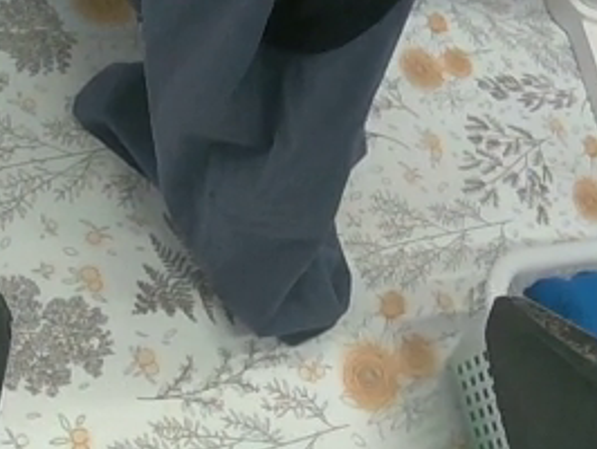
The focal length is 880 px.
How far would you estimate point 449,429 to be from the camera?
59.7cm

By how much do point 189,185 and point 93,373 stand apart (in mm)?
122

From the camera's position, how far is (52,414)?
19.09 inches

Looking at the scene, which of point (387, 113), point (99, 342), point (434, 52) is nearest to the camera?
point (99, 342)

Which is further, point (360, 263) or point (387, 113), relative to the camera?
point (387, 113)

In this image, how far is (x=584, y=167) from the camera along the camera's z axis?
29.85 inches

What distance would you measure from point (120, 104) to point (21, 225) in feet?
0.315

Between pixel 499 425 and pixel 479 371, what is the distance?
35 mm

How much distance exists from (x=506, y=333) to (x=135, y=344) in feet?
1.307

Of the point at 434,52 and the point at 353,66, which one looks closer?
the point at 353,66

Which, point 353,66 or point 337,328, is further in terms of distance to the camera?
point 337,328

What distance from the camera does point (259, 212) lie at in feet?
1.556

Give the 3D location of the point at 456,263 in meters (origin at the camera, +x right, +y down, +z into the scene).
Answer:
(0.116, 0.029, 0.655)

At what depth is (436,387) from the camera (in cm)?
60.5

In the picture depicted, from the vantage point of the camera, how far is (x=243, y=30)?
399 millimetres

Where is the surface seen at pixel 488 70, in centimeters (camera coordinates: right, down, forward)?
(16.0, -13.0, 75.2)

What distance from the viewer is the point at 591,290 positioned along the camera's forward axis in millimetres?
559

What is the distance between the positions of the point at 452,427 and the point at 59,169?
30.9cm

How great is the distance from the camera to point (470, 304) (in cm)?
64.6

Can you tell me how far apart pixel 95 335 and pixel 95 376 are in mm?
24

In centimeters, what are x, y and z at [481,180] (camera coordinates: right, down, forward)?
(14.3, -3.4, 69.9)

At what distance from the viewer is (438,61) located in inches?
28.67

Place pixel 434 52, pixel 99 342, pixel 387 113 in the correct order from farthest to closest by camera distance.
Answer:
pixel 434 52 > pixel 387 113 > pixel 99 342
